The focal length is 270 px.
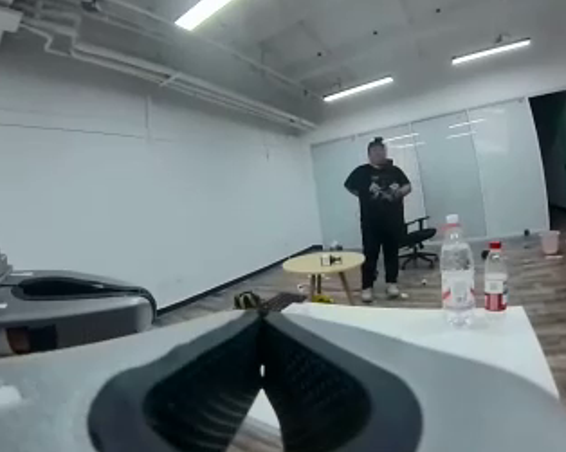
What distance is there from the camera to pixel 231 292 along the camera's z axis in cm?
370.0

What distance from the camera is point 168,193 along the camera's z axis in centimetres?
313.5

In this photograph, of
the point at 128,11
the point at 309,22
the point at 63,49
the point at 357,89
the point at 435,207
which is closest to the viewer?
the point at 63,49

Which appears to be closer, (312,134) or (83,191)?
(83,191)

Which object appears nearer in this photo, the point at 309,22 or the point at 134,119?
the point at 134,119

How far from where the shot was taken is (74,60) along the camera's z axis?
207.1cm

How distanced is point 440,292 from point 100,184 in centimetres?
372.1

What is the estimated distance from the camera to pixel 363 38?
3872mm

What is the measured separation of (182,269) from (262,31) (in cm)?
352.6

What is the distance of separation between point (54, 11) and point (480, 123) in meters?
6.134

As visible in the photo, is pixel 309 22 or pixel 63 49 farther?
pixel 309 22

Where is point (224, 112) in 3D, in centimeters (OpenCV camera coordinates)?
(-91.6, -177.8, 393.9)

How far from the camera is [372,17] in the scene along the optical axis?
3.276m

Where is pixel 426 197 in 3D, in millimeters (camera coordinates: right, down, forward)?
(2691, -478, 4808)

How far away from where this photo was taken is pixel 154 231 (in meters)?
2.965

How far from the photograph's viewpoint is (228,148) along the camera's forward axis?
13.098 ft

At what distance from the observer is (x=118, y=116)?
255.6cm

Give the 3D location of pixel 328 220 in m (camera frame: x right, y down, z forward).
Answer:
(1.001, -0.108, 5.903)

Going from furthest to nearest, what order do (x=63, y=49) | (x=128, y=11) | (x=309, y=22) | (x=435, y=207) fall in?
(x=435, y=207) > (x=309, y=22) > (x=128, y=11) > (x=63, y=49)

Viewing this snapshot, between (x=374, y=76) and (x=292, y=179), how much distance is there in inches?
105.69

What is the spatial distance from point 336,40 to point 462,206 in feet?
12.049

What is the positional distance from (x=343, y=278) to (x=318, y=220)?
4.269m

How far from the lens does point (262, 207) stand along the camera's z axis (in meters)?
4.616
